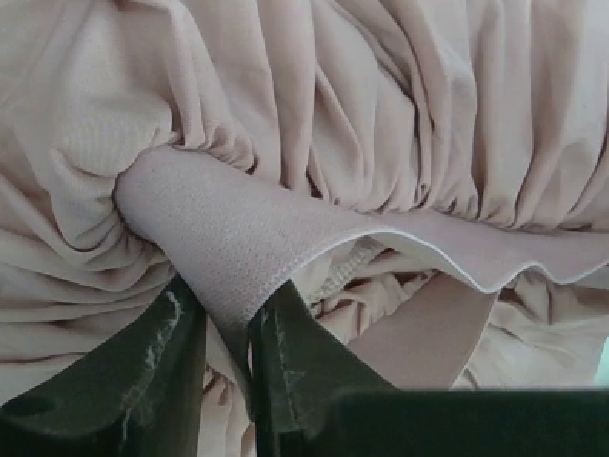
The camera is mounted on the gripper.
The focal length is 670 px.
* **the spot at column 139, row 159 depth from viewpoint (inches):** 6
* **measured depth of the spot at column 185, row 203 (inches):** 6
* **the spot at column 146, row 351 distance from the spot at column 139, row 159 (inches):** 3
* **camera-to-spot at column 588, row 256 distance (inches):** 10
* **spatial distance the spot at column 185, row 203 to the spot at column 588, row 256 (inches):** 6
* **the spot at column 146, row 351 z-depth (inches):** 4
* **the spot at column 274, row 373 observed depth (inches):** 3
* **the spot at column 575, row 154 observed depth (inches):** 10
